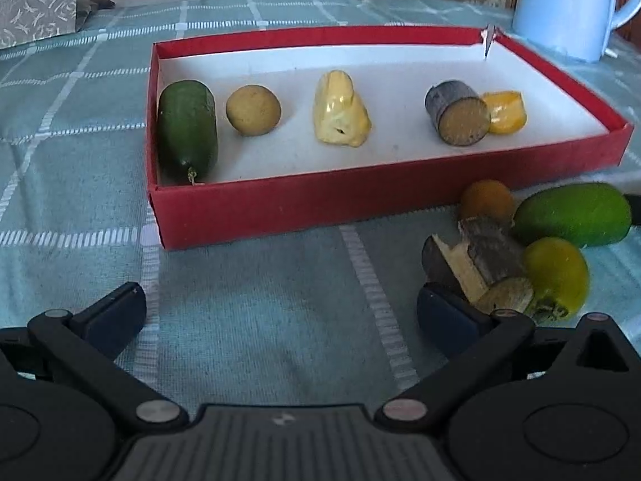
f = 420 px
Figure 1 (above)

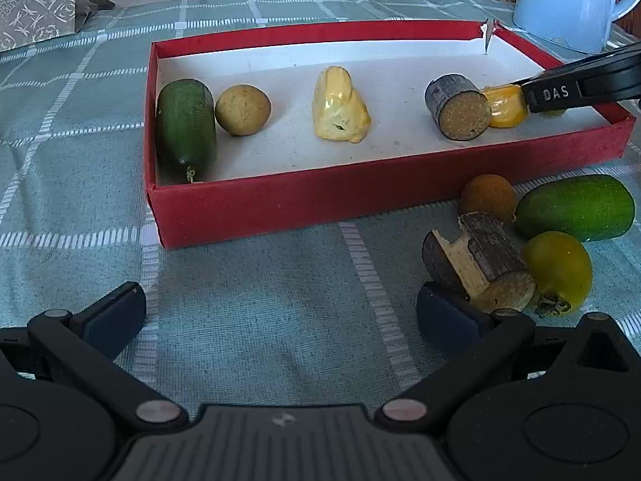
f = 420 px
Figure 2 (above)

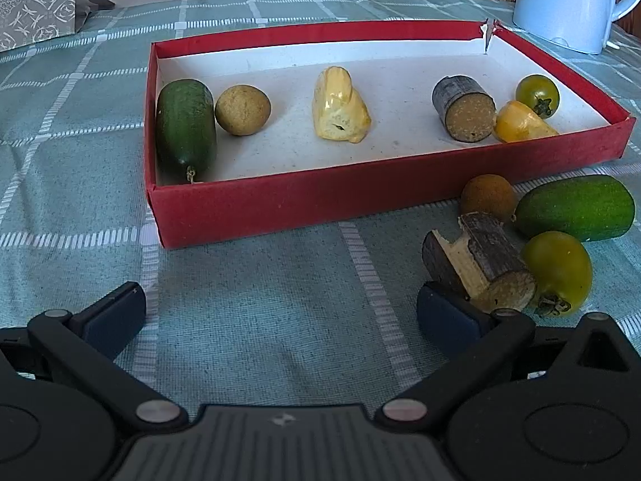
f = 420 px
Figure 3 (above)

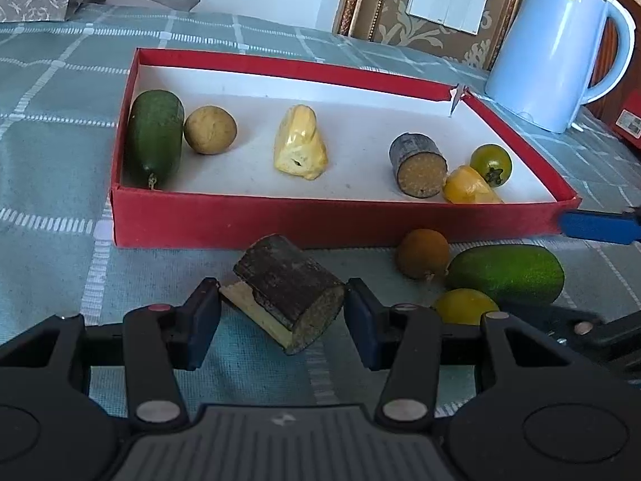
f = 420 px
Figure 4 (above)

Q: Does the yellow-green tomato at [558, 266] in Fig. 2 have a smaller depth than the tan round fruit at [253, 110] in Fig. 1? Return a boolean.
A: True
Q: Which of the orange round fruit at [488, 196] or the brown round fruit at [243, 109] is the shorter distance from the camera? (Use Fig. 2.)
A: The orange round fruit
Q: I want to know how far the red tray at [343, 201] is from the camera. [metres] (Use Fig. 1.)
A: 0.183 m
